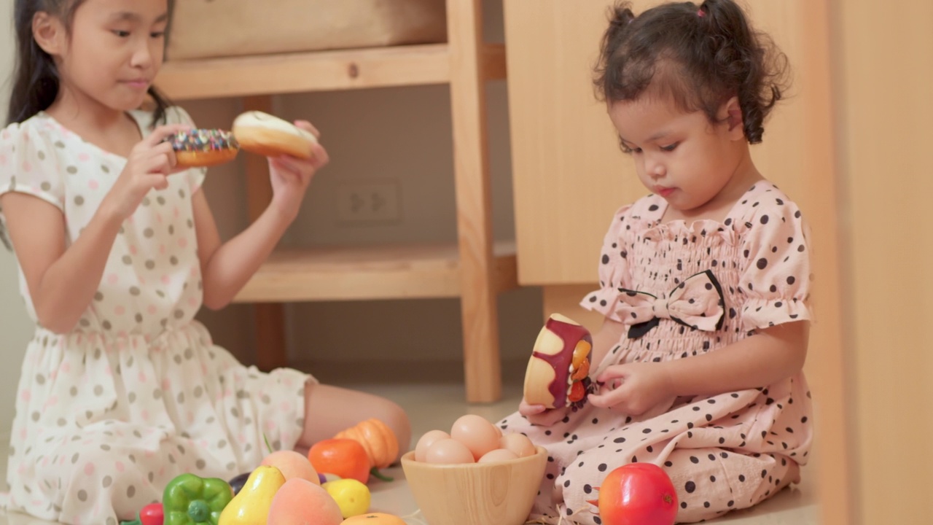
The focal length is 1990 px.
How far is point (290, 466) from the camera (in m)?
1.925
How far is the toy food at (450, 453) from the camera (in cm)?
186.7
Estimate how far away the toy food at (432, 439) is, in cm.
189.5
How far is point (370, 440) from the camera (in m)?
2.191
